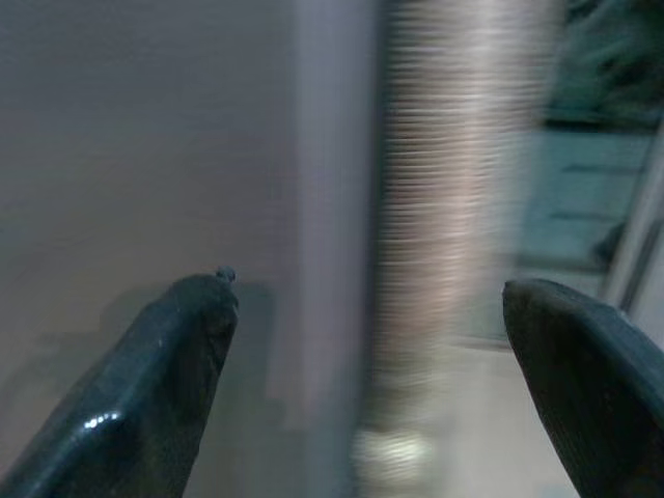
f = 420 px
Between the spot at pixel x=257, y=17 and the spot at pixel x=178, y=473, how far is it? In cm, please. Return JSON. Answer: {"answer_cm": 9.6}
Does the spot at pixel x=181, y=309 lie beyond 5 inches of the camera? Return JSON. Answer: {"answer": false}
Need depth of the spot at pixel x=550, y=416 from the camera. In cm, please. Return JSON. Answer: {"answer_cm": 8.1}
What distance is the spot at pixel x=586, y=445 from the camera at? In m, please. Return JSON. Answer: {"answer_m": 0.071}
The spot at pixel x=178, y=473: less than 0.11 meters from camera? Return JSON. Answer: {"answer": true}
